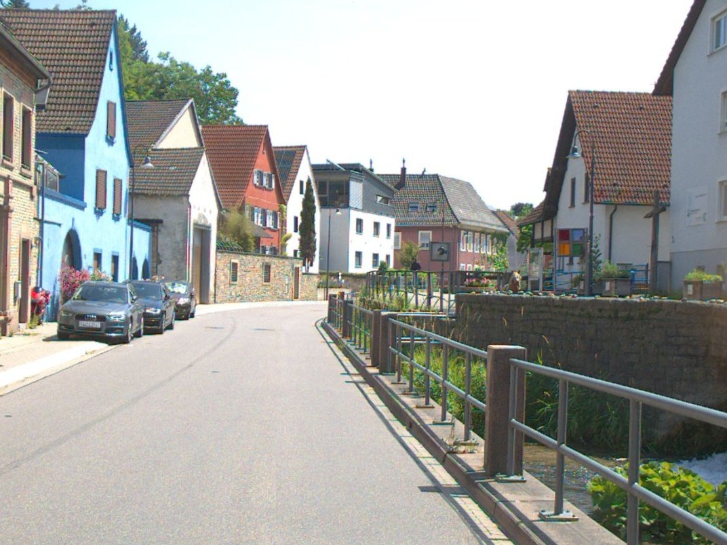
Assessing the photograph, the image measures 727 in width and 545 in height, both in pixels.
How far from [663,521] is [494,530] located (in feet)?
12.0

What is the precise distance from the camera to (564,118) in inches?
2045

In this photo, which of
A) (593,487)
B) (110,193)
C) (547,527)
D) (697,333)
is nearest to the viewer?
(547,527)

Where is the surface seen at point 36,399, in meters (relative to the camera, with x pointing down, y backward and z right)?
(1.69, -15.09, -4.55)

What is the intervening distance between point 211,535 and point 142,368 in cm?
1416

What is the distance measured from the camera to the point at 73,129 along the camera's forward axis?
40319 millimetres

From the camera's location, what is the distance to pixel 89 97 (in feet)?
137

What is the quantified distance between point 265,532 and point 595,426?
418 inches

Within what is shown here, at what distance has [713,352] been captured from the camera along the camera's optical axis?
1593 centimetres

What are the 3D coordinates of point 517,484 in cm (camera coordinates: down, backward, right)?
(170, -923, 130)

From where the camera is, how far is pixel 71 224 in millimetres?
38110

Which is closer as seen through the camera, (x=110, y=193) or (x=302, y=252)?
(x=110, y=193)

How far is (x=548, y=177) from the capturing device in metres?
54.3

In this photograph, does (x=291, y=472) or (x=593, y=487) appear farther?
(x=593, y=487)

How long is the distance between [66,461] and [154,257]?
47535mm

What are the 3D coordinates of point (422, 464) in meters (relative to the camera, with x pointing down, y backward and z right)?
(1.83, -10.90, 0.58)

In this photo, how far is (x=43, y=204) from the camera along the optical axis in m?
33.9

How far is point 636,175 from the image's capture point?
155 ft

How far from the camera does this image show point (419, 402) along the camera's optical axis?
15817 millimetres

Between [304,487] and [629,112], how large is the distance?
143 feet

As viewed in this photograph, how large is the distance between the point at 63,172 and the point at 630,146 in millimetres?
24247

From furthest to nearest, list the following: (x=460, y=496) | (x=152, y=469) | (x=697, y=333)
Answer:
(x=697, y=333), (x=152, y=469), (x=460, y=496)

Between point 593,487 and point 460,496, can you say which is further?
point 593,487
